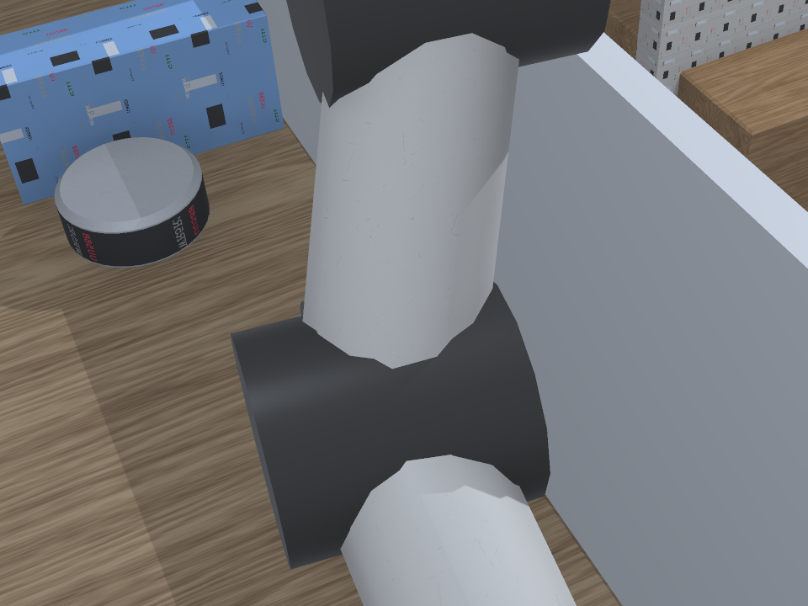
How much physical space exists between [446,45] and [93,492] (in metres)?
0.38

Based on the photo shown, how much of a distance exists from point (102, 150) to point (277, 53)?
36.9 cm

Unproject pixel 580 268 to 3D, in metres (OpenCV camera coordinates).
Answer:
(0.091, -0.018, 0.622)

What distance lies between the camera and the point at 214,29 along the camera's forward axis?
70.8 cm

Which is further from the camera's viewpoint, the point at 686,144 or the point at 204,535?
the point at 204,535

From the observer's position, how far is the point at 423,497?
0.882 feet

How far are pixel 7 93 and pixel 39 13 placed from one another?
23.8 cm

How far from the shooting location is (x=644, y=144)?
1.697ft

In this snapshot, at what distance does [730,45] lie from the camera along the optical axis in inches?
72.78

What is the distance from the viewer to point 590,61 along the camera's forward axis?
0.54 metres

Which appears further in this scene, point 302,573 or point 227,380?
point 227,380

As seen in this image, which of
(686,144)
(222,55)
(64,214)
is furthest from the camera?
(222,55)

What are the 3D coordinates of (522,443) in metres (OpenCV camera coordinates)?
(0.027, 0.033, 0.278)

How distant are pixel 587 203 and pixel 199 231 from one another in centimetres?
23.6

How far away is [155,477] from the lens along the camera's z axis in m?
0.58

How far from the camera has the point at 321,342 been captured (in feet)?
0.92

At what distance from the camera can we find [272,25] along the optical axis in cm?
103.3

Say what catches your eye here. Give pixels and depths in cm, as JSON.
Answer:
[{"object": "can", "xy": [132, 202], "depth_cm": 67.5}]
